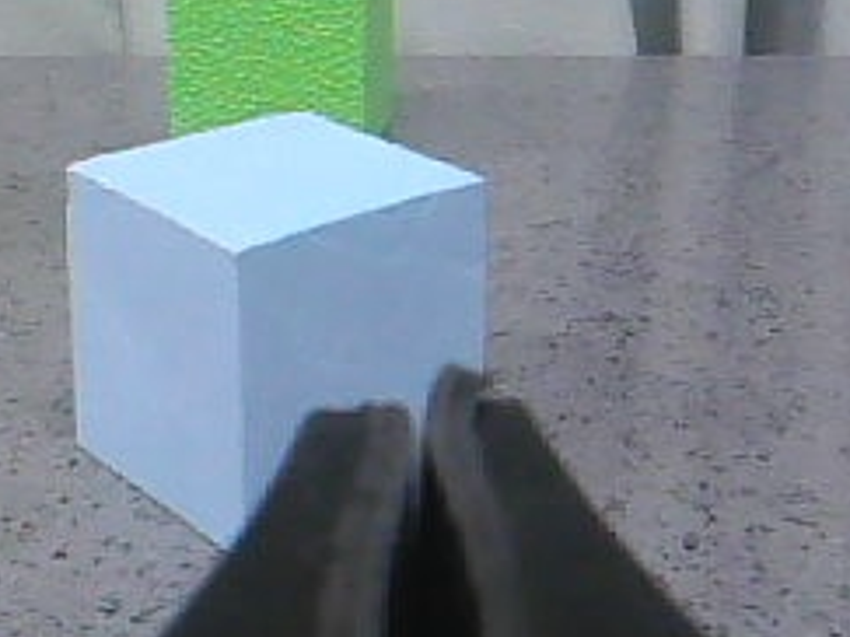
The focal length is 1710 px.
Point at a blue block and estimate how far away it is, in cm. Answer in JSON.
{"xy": [274, 267], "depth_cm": 29.9}
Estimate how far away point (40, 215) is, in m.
0.480
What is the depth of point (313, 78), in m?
0.511
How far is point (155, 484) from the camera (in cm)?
32.9
